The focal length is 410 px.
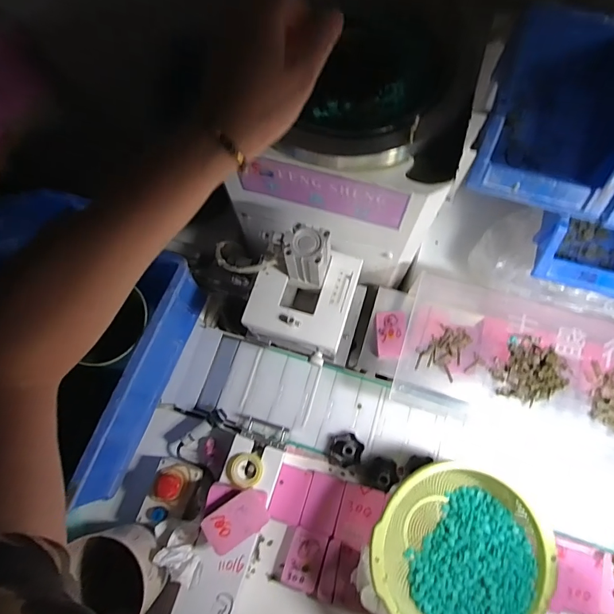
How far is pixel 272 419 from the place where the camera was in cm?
58.5

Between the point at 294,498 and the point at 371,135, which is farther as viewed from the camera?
the point at 294,498

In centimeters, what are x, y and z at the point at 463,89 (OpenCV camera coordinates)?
(16.7, -23.3, 43.5)

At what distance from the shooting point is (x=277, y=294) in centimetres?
52.7

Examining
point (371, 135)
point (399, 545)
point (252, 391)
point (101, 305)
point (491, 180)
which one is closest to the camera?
point (101, 305)

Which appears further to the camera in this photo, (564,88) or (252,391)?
(252,391)

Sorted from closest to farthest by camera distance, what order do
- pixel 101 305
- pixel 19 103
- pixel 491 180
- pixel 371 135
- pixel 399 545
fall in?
pixel 101 305 → pixel 491 180 → pixel 371 135 → pixel 399 545 → pixel 19 103

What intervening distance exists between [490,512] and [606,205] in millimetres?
369

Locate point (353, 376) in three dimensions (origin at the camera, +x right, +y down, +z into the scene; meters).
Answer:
(0.068, 0.102, 0.596)

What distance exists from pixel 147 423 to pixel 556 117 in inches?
25.06

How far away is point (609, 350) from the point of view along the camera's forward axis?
0.500 m

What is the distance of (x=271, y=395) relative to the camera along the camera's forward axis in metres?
0.593

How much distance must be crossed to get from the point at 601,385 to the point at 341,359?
0.324m

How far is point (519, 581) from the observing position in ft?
1.495

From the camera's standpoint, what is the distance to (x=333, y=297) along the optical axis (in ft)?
1.709

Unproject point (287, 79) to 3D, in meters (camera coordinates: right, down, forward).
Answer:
(-0.013, -0.154, 0.275)

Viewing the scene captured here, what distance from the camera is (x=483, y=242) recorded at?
606mm

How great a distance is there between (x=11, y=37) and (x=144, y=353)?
2.214 ft

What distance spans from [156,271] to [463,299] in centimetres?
50.9

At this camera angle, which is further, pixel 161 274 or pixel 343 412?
pixel 343 412

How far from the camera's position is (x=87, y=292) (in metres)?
0.273

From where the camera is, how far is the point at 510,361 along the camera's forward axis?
1.618 ft

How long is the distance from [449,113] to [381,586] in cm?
50.5
